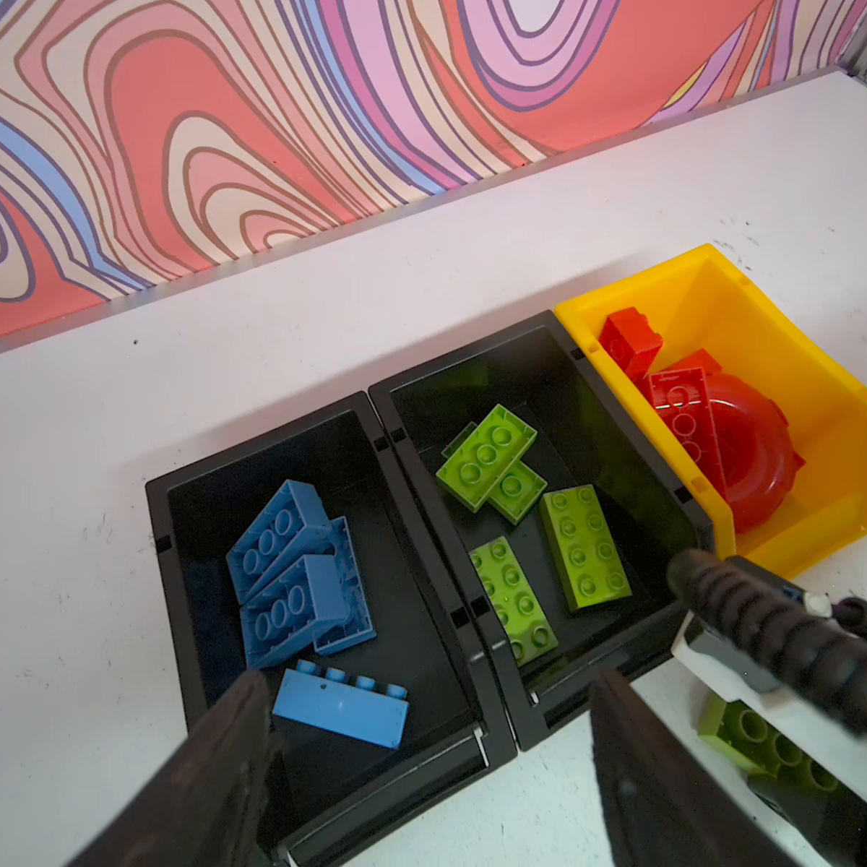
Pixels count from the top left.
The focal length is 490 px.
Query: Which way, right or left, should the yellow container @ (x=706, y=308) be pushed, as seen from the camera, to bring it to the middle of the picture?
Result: left
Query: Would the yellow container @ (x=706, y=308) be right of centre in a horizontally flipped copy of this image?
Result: no
